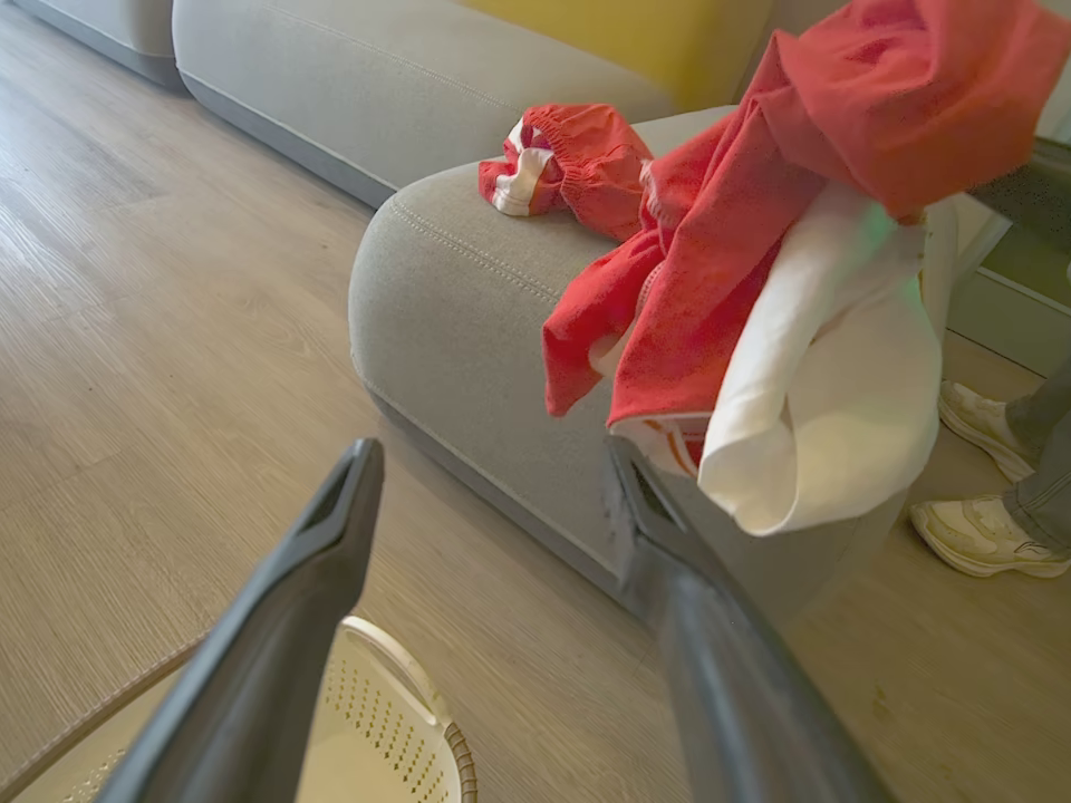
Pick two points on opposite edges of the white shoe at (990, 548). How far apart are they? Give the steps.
Real size: about 11.4 cm
Opposite edges: (990, 576), (991, 497)
Size in pixels = sqrt((991 - 990)^2 + (576 - 497)^2) = 79 px
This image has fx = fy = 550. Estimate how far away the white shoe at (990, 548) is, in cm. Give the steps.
Distance from the camera = focal length * real size / size in pixels = 550 * 11.4 / 79 = 79.4 cm
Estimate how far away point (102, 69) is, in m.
1.55
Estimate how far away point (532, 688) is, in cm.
55.5
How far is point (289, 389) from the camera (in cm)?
79.4
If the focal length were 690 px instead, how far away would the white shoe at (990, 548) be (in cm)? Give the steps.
Distance from the camera = focal length * real size / size in pixels = 690 * 11.4 / 79 = 99.6 cm
